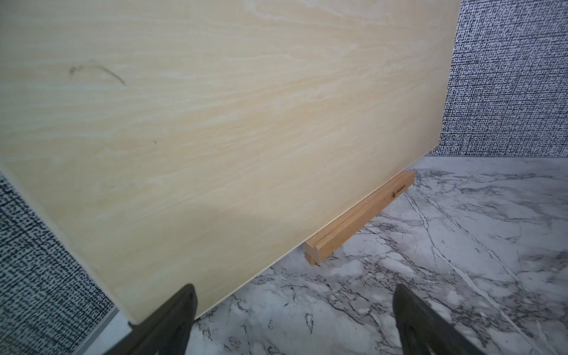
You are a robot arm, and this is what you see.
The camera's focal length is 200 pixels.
**depth check: the surface at <293, 121> vs the surface at <183, 177>, which is farther**
the surface at <293, 121>

**Tell me how far into the scene the surface at <421, 275> sits, measured from the camera.**
approx. 0.213 m

**Can you tell me which is farther away, the surface at <104, 26> or the surface at <510, 50>?**
the surface at <510, 50>

